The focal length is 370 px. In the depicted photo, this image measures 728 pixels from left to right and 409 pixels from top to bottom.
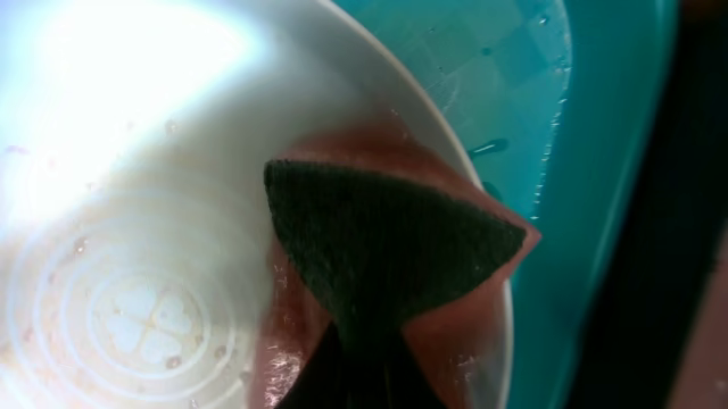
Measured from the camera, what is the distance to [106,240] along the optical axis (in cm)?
9.9

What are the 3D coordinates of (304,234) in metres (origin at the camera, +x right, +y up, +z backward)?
(-0.013, -0.007, -0.082)

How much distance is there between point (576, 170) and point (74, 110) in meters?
0.131

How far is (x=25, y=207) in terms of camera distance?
3.83 inches

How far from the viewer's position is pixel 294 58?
93mm

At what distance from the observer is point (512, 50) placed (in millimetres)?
95

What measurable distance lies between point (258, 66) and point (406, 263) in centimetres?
6.1

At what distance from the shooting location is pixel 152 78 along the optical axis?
0.306ft

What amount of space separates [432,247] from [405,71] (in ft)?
0.153

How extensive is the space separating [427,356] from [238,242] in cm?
6.1

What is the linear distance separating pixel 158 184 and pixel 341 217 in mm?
53

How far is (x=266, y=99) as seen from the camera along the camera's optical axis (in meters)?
0.094

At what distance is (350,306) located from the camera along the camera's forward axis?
79mm

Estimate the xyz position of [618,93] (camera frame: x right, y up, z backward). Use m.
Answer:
(0.062, 0.027, -0.089)

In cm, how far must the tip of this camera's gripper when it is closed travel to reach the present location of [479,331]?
3.6

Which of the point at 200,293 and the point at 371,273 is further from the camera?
the point at 200,293

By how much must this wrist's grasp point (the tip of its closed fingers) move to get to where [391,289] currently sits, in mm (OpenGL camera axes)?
(7, 16, 16)

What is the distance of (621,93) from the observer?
0.289ft

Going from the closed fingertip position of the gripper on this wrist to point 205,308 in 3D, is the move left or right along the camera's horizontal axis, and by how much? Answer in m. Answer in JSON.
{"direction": "left", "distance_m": 0.043}

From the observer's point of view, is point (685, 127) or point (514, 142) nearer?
point (685, 127)

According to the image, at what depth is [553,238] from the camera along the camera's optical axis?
99 millimetres

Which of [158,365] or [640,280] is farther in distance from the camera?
[158,365]

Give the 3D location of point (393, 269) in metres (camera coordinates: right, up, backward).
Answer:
(0.007, -0.014, -0.079)

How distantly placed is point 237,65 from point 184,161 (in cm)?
2.9
